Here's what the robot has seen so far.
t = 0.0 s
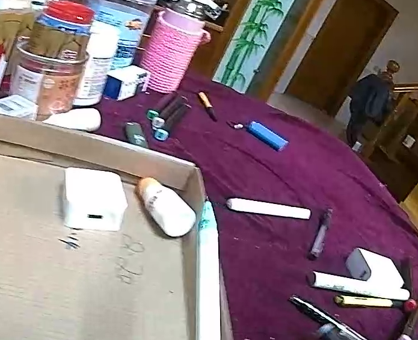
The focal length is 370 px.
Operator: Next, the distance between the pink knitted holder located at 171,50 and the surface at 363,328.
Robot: About 49.3 centimetres.
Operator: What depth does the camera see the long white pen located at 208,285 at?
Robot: Its depth is about 12.2 centimetres.
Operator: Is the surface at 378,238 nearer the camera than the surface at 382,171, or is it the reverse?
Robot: It looks like the surface at 378,238 is nearer.
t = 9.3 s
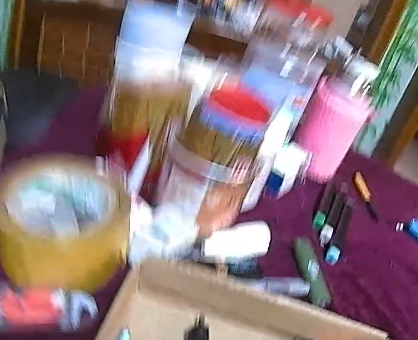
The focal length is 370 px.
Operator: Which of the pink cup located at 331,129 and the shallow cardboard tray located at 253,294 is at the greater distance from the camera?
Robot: The pink cup is further away.
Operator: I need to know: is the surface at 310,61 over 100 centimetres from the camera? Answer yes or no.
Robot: no
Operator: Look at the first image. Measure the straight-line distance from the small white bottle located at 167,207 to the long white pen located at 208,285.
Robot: ~17.5 centimetres
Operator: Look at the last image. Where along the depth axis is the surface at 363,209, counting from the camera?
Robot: About 52.5 centimetres from the camera.
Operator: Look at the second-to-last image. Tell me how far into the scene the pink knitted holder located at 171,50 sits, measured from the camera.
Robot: I'd estimate 59.2 centimetres.
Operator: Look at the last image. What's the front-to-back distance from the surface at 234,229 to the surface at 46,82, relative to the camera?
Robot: The surface at 46,82 is farther by 78.4 centimetres.
